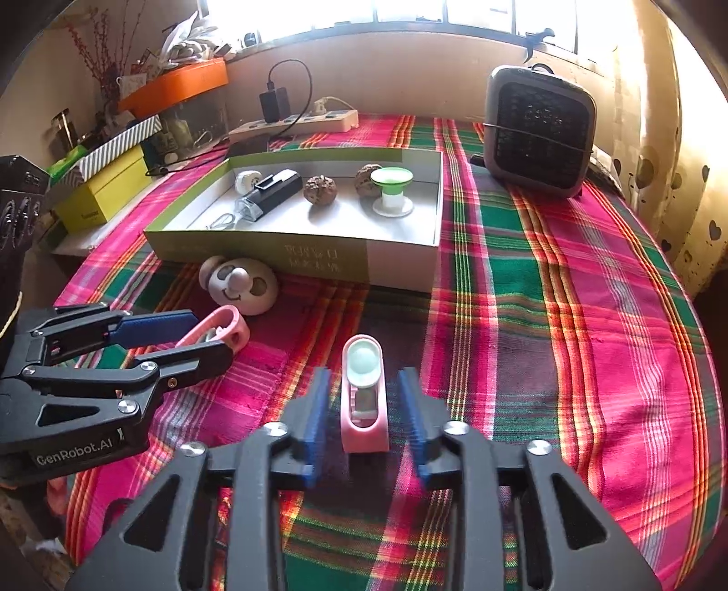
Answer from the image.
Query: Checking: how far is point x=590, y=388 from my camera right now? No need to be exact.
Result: 111 mm
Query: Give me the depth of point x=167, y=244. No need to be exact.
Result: 188 mm
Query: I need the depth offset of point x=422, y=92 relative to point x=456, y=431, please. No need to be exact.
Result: 365 mm
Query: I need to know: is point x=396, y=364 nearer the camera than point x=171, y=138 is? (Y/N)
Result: Y
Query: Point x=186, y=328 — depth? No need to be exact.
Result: 147 mm
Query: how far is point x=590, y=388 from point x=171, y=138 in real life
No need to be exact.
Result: 765 mm
